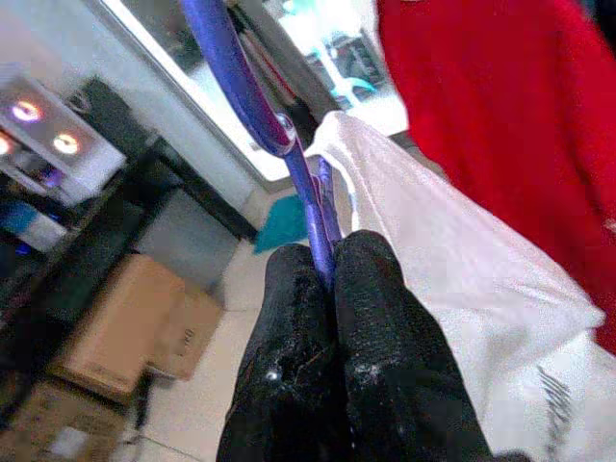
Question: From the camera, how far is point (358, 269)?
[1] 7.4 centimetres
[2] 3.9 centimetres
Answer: 1

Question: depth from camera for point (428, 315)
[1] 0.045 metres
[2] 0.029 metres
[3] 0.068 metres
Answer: 3

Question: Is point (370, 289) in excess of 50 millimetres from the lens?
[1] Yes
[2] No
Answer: 1

